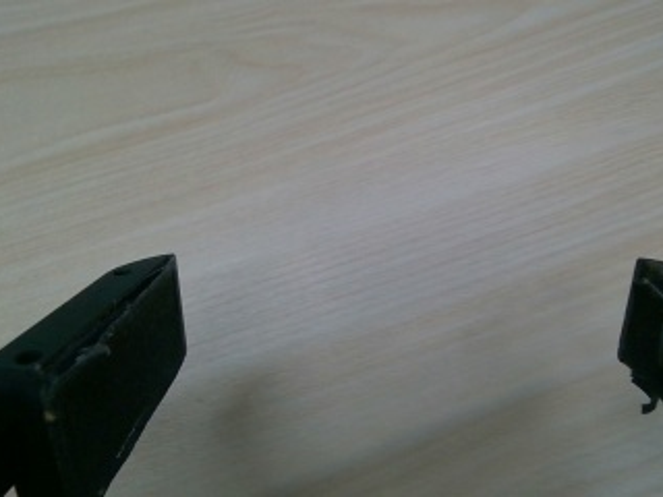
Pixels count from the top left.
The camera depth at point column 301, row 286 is 128 mm.
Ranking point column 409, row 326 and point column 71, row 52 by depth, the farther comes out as point column 71, row 52.
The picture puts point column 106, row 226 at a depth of 141 mm.
